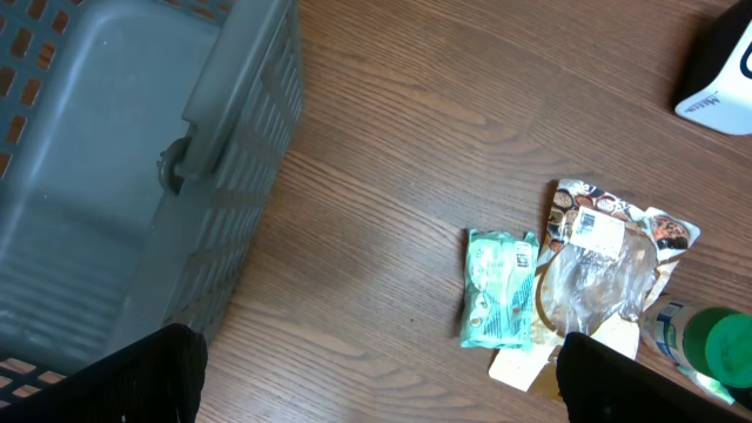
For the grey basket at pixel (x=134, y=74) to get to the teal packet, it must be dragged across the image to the right.
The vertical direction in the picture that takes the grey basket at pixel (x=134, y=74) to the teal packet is down.
